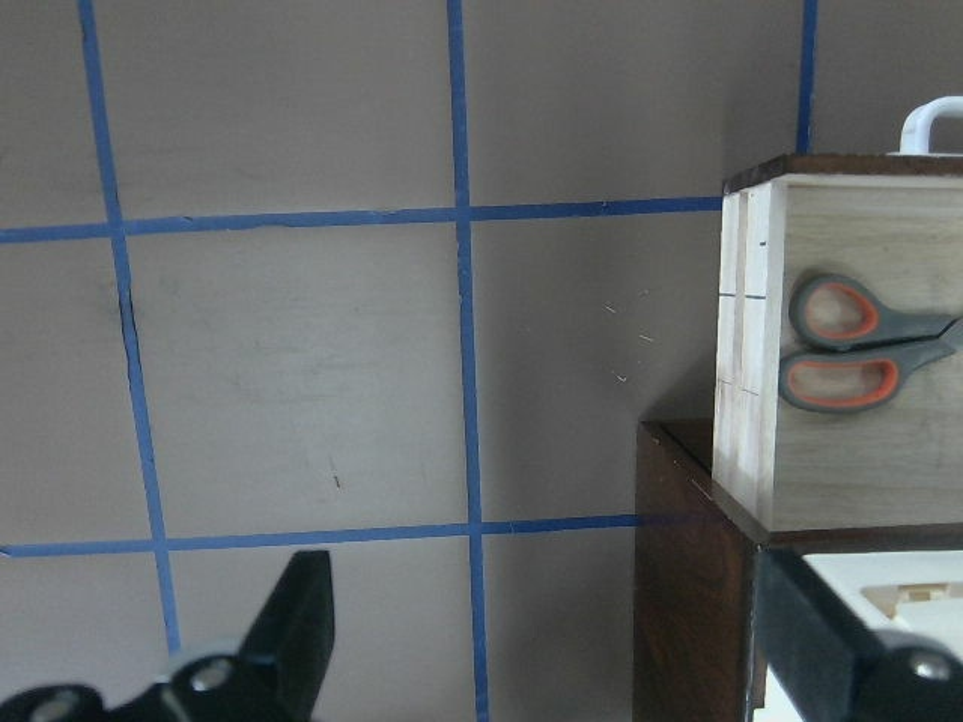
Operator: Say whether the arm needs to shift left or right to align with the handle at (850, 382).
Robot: Right for the handle at (850, 382).
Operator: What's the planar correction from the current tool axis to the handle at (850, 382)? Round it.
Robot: Go 0.19 metres to the right and 0.02 metres up.
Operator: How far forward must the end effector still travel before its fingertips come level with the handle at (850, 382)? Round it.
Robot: 0.23 metres along the approach axis.
